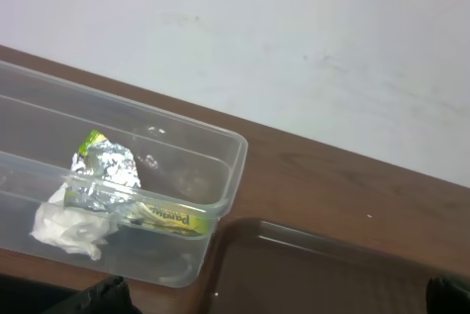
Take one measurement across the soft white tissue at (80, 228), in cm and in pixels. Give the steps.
Actual size ≈ 6.4 cm
Endpoints: (41, 205), (106, 243)
Apparent size = sqrt((106 - 41)^2 + (243 - 205)^2) = 75 px
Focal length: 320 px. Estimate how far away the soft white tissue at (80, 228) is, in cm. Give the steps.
Distance = focal length * actual size / apparent size = 320 * 6.4 / 75 = 27.3 cm
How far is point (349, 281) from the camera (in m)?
0.337
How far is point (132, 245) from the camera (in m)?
0.257
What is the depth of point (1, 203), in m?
0.281
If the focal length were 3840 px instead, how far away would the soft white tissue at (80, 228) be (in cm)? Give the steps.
Distance = focal length * actual size / apparent size = 3840 * 6.4 / 75 = 327.7 cm
